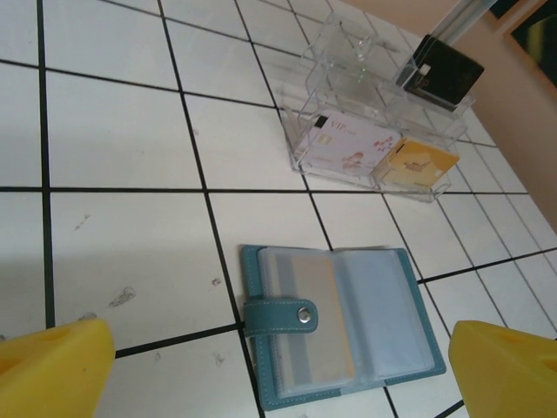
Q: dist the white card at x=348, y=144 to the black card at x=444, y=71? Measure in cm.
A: Around 13.8 centimetres
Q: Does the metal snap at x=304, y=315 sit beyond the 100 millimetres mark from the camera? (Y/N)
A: Y
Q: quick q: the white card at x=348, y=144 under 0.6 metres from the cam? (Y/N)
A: Y
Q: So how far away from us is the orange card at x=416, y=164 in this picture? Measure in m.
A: Around 0.365 metres
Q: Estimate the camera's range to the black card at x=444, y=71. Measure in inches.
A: Around 14.0 inches
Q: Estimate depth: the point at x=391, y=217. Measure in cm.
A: Around 35.4 centimetres
